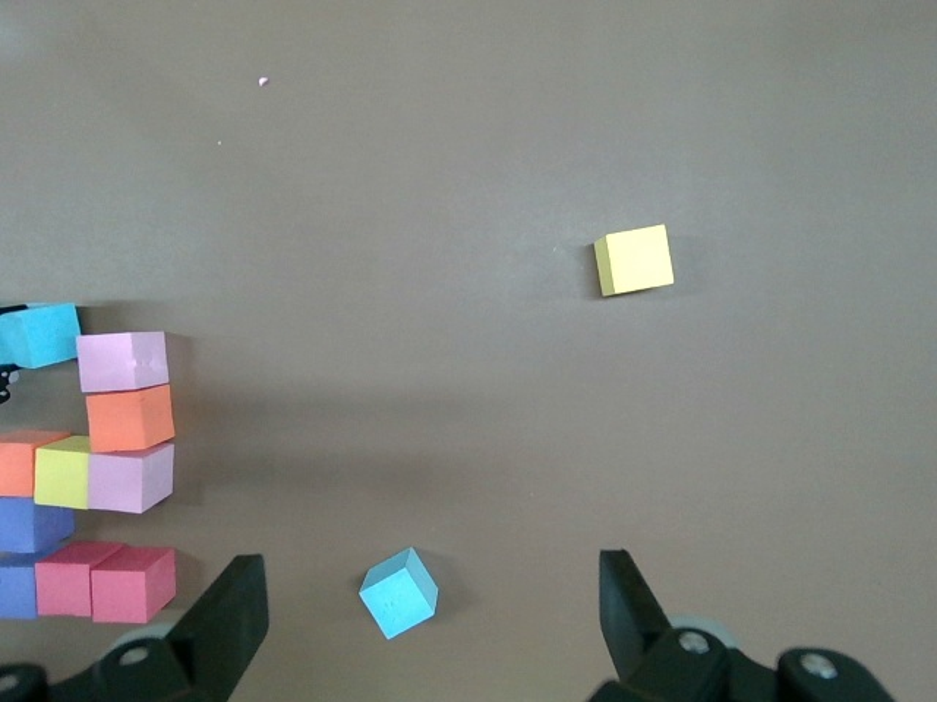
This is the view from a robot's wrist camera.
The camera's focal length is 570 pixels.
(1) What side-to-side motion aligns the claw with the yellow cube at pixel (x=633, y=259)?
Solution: 17.1 cm to the right
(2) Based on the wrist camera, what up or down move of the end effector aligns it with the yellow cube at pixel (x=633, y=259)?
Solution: 10.5 cm up
